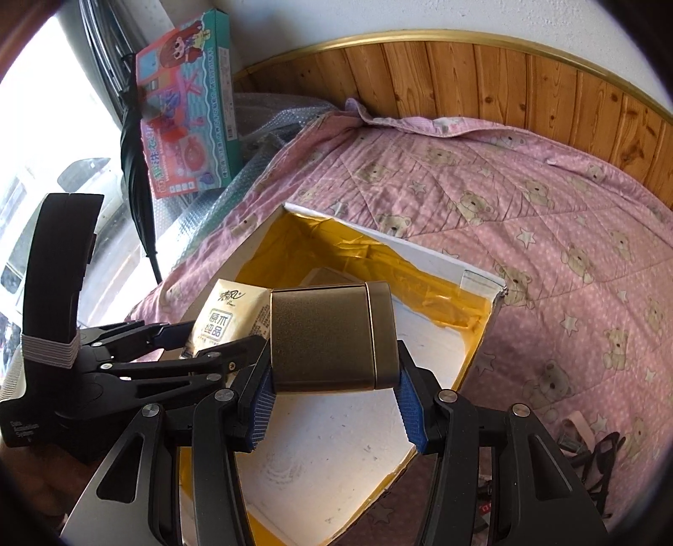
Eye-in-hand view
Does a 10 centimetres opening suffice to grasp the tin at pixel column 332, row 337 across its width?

yes

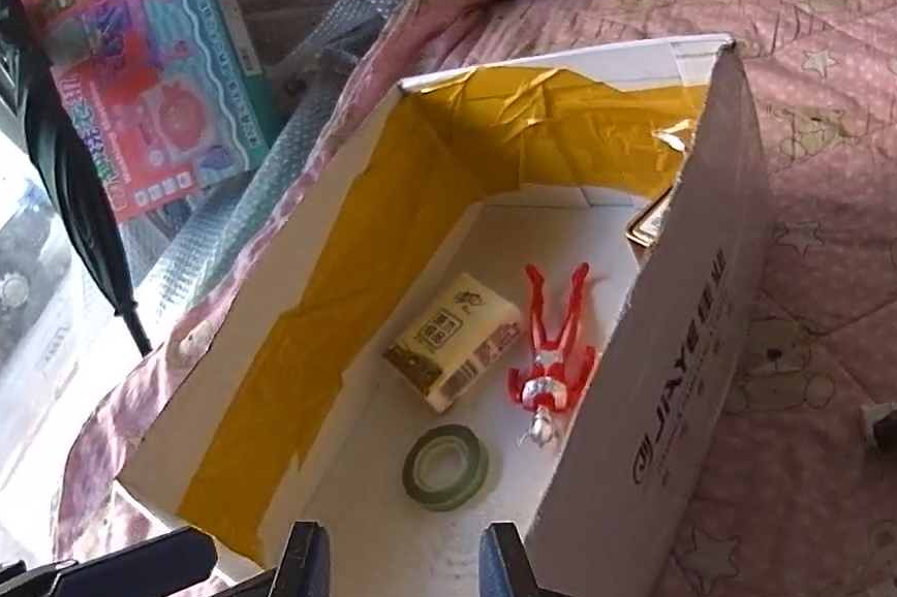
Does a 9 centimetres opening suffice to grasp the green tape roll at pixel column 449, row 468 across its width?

yes

